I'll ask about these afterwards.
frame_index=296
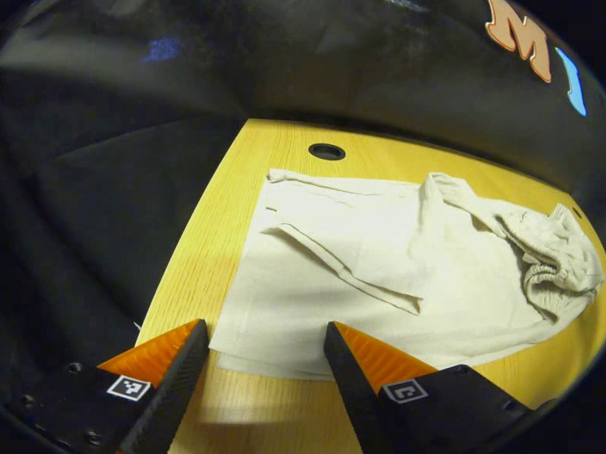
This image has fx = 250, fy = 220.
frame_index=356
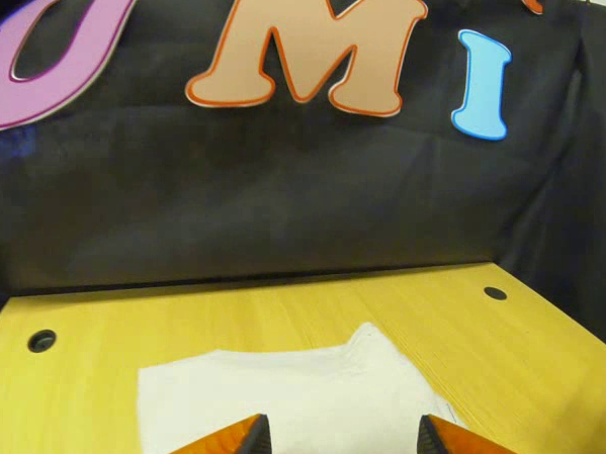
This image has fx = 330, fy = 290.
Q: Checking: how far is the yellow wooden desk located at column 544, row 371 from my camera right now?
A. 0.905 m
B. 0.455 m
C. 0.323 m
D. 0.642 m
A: C
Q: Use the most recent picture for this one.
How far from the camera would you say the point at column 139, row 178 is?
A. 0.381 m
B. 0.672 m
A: A
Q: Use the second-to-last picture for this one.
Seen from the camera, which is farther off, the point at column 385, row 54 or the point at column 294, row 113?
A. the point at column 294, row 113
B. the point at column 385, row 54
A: A
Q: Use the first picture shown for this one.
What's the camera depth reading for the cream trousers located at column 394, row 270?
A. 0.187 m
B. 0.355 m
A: A
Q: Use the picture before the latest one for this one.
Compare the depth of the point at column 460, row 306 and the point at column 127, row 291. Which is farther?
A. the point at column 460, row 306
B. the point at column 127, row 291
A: B
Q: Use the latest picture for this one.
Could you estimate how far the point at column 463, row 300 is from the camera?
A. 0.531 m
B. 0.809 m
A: A
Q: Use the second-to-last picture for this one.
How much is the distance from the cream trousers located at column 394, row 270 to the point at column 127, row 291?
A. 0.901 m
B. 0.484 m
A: B
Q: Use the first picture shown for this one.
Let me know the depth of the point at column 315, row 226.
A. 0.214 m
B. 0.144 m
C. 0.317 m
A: A
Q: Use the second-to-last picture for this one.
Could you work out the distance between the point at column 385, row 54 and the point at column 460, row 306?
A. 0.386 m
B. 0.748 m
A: A
